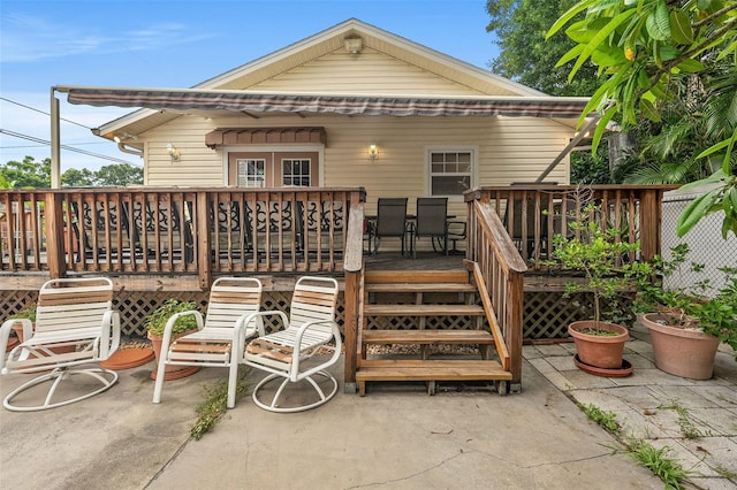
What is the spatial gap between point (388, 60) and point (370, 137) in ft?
5.34

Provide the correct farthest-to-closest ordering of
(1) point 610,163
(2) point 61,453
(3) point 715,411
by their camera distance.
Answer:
(1) point 610,163 > (3) point 715,411 > (2) point 61,453

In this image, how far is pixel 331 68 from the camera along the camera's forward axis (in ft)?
23.3

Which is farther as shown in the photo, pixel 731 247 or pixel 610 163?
pixel 610 163

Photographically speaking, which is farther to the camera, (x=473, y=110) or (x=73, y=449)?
(x=473, y=110)

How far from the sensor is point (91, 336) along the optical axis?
2963mm

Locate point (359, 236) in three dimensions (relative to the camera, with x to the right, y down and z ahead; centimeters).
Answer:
(-8, -8, 335)

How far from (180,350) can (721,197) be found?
322cm

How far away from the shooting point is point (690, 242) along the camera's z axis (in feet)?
16.9

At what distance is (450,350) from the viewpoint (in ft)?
12.6

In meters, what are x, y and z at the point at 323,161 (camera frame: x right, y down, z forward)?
(-0.91, -1.67, 7.00)

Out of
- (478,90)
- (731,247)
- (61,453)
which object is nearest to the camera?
(61,453)

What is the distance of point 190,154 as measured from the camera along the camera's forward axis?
706 centimetres

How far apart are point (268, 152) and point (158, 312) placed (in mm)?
4378

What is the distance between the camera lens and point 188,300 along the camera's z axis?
4180 millimetres

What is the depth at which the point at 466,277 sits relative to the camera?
4.05 meters

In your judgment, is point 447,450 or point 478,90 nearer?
point 447,450

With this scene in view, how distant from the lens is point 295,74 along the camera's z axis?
7.14m

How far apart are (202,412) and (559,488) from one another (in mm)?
2322

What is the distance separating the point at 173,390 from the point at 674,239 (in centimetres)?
699

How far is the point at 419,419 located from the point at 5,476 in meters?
2.40

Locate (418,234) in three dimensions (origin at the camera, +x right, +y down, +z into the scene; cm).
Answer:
(82, -18, 576)

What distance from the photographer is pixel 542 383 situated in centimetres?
299
